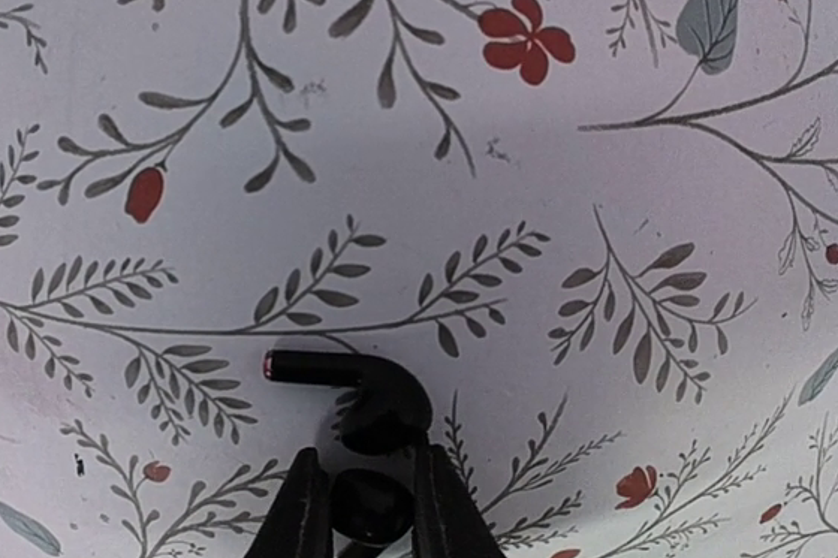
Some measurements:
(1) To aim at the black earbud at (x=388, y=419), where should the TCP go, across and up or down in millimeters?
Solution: 3 right; 13 up
